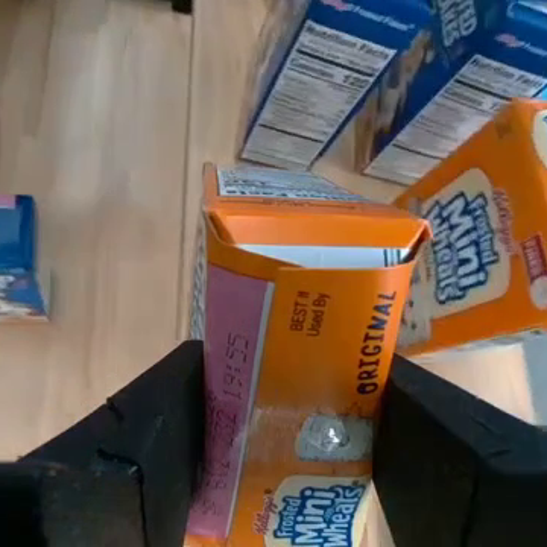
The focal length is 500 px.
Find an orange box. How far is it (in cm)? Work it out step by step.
Position in the image: (541, 260)
Opposite edges: (506, 108), (540, 330)
Apparent span = sqrt((540 - 506)^2 + (330 - 108)^2) = 225 px
Physical span ≈ 7.5 cm
Distance from the camera = focal length * physical span / apparent span = 500 * 7.5 / 225 = 16.7 cm
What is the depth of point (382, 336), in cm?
7.9
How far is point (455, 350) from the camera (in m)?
0.199
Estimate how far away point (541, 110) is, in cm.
16.0
